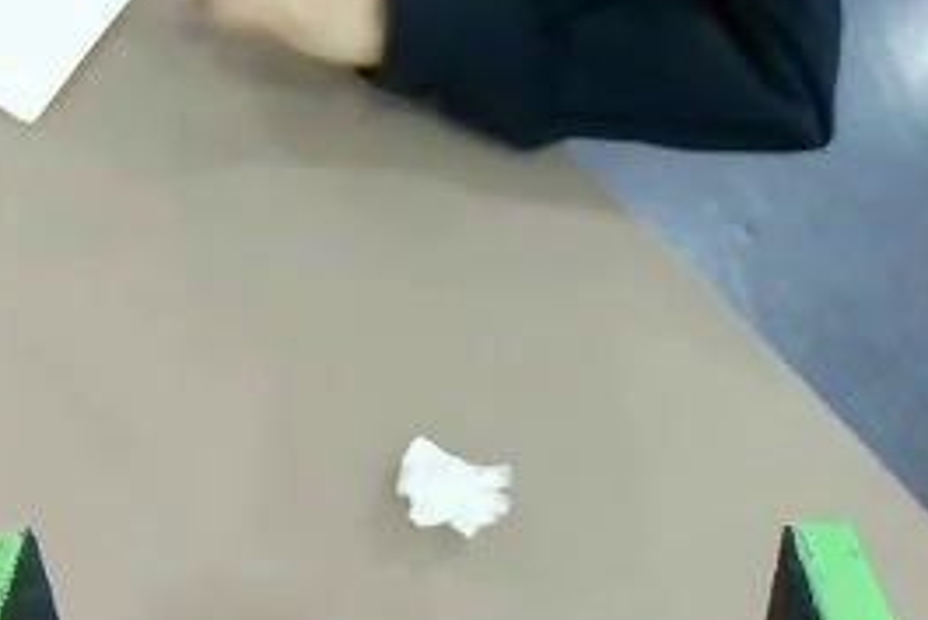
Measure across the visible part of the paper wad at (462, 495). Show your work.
Actual span ≈ 5.8 cm
Edges: (396, 473), (506, 510)
Span in the image = √((506 − 396)² + (510 − 473)²) = 116 px
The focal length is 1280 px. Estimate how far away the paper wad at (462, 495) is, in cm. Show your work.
Depth = focal length × actual span ÷ span in the image = 1280 × 5.8 ÷ 116 = 64.0 cm
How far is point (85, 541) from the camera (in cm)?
59.2
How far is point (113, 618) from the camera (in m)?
0.582
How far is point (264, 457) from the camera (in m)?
0.626
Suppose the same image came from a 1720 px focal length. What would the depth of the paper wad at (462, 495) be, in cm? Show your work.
Depth = focal length × actual span ÷ span in the image = 1720 × 5.8 ÷ 116 = 86.0 cm
